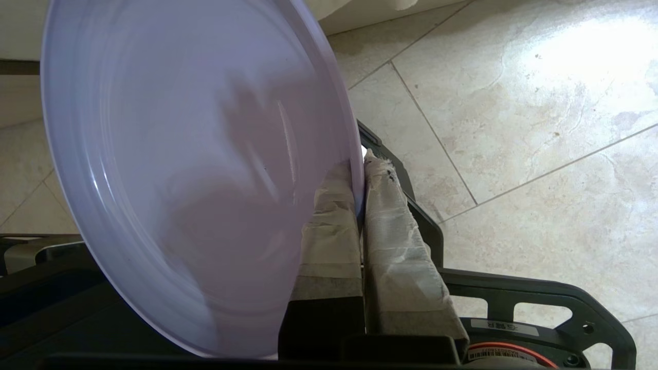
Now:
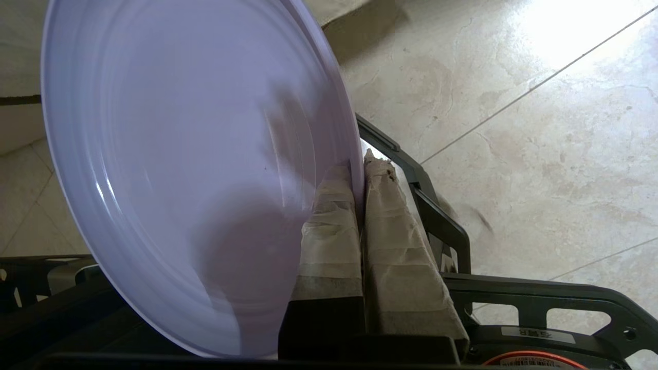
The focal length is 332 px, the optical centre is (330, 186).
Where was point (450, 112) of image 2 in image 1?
[576, 129]
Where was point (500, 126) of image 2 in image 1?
[633, 148]
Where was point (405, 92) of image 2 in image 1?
[528, 102]
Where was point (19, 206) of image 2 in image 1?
[20, 184]
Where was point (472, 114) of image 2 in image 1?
[601, 133]
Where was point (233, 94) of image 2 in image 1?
out of view
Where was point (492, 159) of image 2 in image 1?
[614, 183]
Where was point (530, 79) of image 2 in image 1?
out of view
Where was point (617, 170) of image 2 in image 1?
out of view
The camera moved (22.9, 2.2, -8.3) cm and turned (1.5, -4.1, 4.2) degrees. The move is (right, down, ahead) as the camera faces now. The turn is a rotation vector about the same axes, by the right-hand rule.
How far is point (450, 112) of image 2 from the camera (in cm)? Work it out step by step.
In image 1: (576, 129)
Lens distortion: small
Corrected for the turn = (576, 129) rotated by (-1.5, 4.1, -4.2) degrees = (609, 115)
Shift in x = 609 − 450 = 159 px
Pixels from centre = 609 − 330 = 279 px
Depth = (focal length × move right − pixels from centre × move ahead) ÷ shift = (332 × 22.9 − 279 × (-8.3)) ÷ 159 = (7602.8 − (-2315.7)) ÷ 159 = 9918.5 ÷ 159 = 62.4 cm
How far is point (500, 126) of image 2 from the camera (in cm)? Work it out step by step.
In image 1: (633, 148)
Lens distortion: small
Corrected for the turn = (633, 148) rotated by (-1.5, 4.1, -4.2) degrees = (675, 130)
Shift in x = 675 − 500 = 175 px
Pixels from centre = 675 − 330 = 345 px
Depth = (focal length × move right − pixels from centre × move ahead) ÷ shift = (332 × 22.9 − 345 × (-8.3)) ÷ 175 = (7602.8 − (-2863.5)) ÷ 175 = 10466.3 ÷ 175 = 59.8 cm
